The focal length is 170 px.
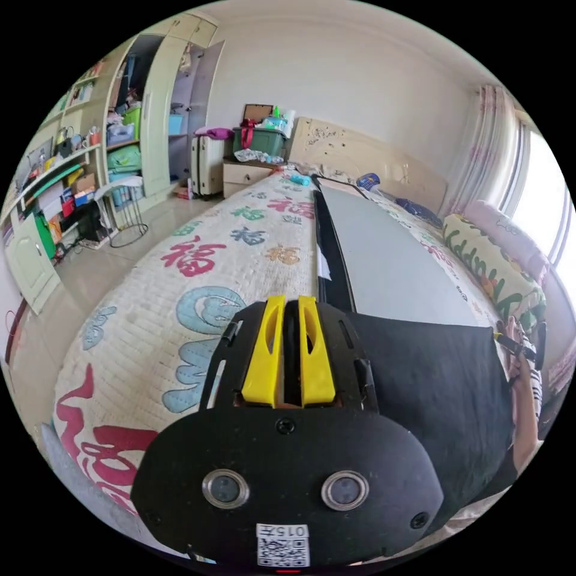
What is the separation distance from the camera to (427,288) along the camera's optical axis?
51.3 cm

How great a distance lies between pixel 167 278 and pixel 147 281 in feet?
0.196

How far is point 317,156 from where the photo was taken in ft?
6.751

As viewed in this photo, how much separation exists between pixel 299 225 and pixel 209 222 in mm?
349

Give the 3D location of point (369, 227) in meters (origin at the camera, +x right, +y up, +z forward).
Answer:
(0.424, 0.352, 0.797)

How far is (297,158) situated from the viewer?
211.6 centimetres

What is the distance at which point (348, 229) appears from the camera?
701 millimetres

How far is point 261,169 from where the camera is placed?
178.5 cm

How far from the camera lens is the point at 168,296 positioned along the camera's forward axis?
0.313 metres

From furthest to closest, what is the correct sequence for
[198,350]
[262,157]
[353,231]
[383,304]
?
[262,157]
[353,231]
[383,304]
[198,350]

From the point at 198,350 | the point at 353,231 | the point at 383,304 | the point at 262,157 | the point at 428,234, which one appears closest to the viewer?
the point at 198,350

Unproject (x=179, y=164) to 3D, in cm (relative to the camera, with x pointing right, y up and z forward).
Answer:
(-214.1, 252.3, 225.3)

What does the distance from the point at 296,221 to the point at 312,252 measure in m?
0.238

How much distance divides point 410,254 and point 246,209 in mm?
804

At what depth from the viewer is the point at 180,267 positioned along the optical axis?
375mm

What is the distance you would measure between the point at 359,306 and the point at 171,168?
3.990 m

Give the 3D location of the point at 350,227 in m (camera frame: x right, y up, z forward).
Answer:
(0.284, 0.310, 0.723)

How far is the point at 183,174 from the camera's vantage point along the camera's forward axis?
241.5 centimetres

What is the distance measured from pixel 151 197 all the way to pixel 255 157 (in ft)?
6.129

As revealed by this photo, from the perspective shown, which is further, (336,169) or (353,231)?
(336,169)

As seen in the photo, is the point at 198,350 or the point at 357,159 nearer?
the point at 198,350

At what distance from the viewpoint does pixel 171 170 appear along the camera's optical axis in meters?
2.279

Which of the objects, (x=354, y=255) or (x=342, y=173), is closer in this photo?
(x=354, y=255)
